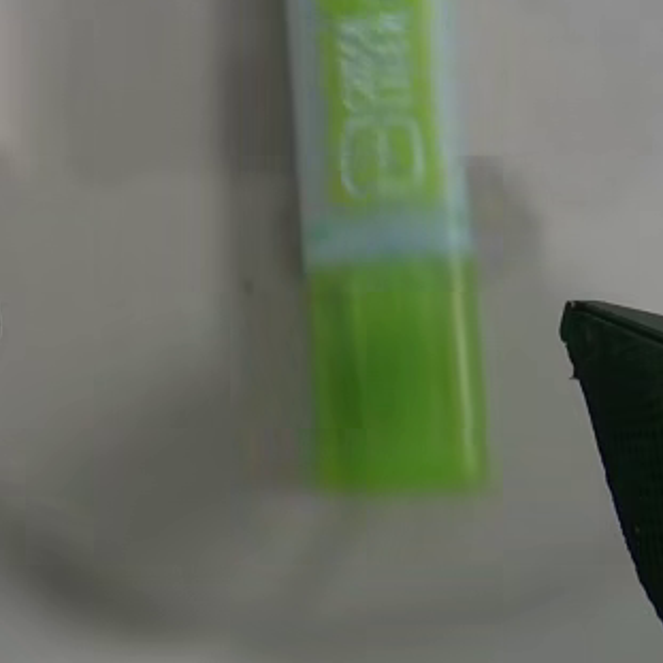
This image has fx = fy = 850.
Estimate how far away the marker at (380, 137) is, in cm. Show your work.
True size ≈ 2.2 cm
Opposite edges: (296, 143), (458, 133)
Size in pixels = sqrt((458 - 296)^2 + (143 - 133)^2) = 162 px
Distance = focal length * true size / size in pixels = 850 * 2.2 / 162 = 11.5 cm
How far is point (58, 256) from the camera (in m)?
0.128
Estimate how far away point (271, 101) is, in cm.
12.7
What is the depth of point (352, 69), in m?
0.114
